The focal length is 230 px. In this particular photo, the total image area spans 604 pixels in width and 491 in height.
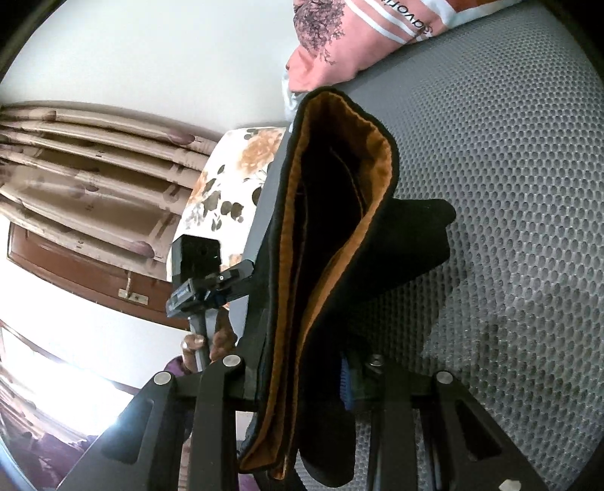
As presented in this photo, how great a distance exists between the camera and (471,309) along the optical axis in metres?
0.096

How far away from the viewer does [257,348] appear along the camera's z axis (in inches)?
3.27

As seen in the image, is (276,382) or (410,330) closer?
(276,382)

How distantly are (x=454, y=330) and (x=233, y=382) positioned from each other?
0.112 m

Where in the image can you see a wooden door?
(76,264)

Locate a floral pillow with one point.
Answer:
(234,181)

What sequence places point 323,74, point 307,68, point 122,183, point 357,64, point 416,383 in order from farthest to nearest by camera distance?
point 122,183
point 307,68
point 323,74
point 357,64
point 416,383

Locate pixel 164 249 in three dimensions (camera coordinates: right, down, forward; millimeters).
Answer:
(-609, -26, 899)

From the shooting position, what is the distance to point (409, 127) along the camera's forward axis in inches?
6.64

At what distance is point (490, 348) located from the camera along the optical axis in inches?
3.04

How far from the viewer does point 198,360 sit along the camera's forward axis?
262mm

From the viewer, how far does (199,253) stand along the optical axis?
0.315 metres

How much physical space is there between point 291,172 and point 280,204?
11 mm

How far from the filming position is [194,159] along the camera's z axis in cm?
88.3

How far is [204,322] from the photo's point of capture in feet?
0.935

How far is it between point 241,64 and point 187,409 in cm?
70.1

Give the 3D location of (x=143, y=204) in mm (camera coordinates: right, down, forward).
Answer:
(-726, -232, 869)

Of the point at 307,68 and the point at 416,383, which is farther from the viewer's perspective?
the point at 307,68

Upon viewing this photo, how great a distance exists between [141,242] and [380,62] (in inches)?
41.19
